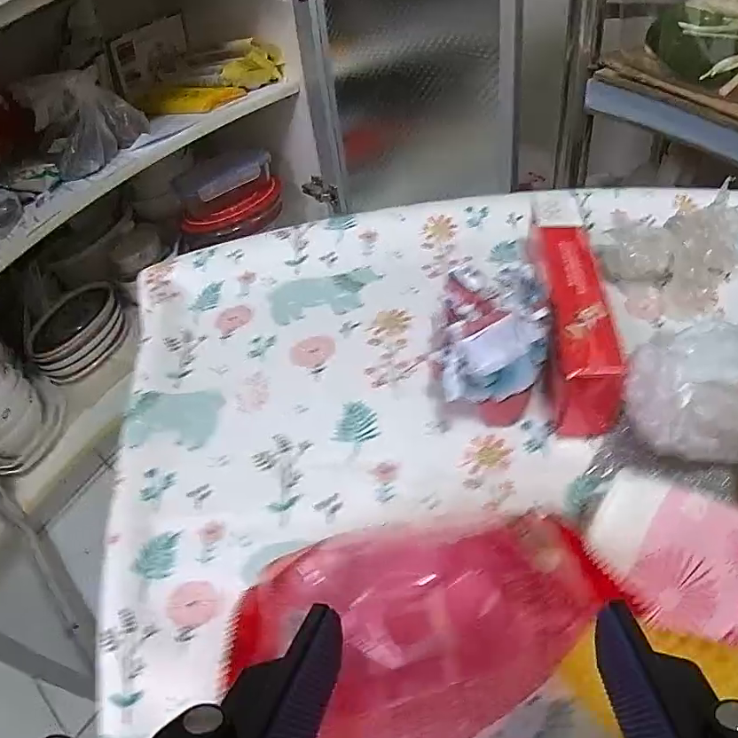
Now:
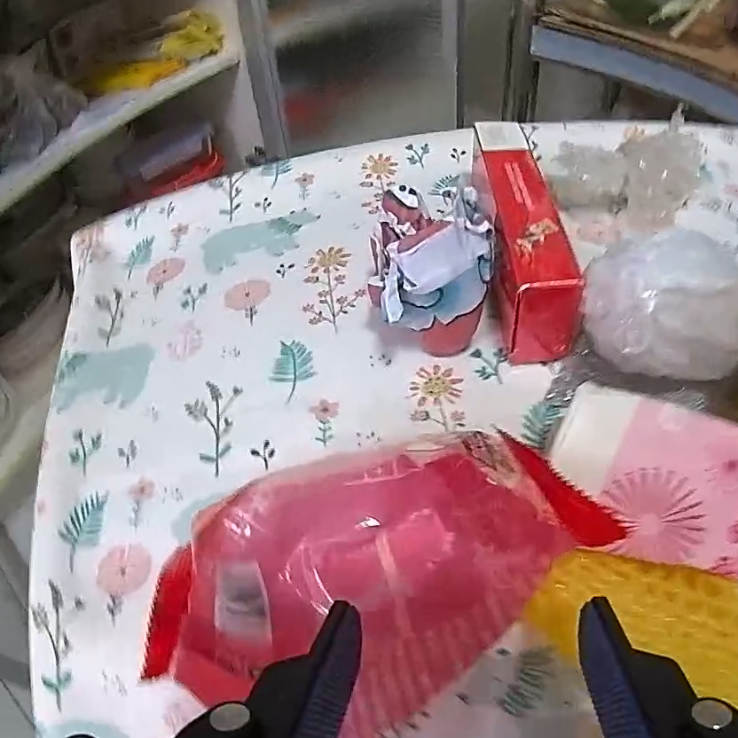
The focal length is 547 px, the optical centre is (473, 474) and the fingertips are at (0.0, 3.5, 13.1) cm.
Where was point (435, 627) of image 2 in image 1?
[476, 678]
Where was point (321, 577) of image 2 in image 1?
[382, 629]
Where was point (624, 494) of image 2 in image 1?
[650, 572]
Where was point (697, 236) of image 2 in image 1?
[734, 329]
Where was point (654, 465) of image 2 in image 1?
[678, 547]
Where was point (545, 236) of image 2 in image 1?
[593, 321]
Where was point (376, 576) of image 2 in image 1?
[426, 628]
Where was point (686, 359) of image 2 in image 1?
[716, 446]
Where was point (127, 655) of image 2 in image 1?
[195, 682]
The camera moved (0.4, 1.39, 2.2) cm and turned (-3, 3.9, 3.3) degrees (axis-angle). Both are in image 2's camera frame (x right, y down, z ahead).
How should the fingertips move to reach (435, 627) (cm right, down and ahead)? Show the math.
Match in image 1: (476, 678)
Lens distortion: too large to triangulate
Estimated depth ≈ 14.7 cm
Right of the camera = (x − centre x) × depth / focal length = (435 − 473) × 14.7 / 547 = -1.0 cm
Down from the camera = (y − centre y) × depth / focal length = (627 − 474) × 14.7 / 547 = 4.1 cm
From the fingertips = (right, down, depth) − fingertips = (-1.0, 4.1, 14.7) − (0.0, 3.5, 13.1) = (-1.0, 0.6, 1.6) cm
Between the fingers? maybe
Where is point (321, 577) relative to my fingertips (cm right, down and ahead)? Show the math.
Match in image 1: (382, 629)
Lens distortion: too large to triangulate
Estimated depth ≈ 15.6 cm
Right of the camera ≈ -4.5 cm
Down from the camera ≈ 3.1 cm
From the fingertips = (right, down, depth) − fingertips = (-4.5, 3.1, 15.6) − (0.0, 3.5, 13.1) = (-4.5, -0.4, 2.5) cm
Between the fingers? no
